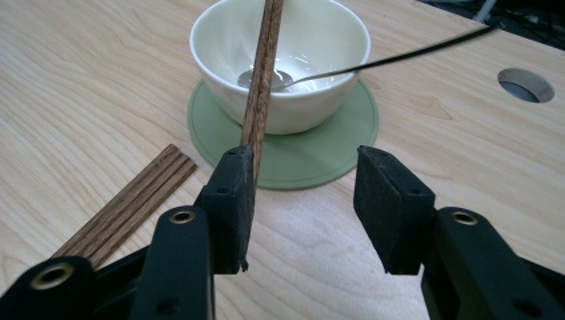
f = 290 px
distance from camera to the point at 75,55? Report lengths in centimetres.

Somewhere near 28.7 centimetres.

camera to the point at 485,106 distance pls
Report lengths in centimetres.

Looks like 26.1 centimetres.

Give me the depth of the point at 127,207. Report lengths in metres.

Around 0.191 metres.

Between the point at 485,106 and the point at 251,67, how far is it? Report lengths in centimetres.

That's roughly 21.5 centimetres.

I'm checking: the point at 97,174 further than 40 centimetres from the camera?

nope

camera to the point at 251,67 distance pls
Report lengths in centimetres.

The depth is 25.4 centimetres.

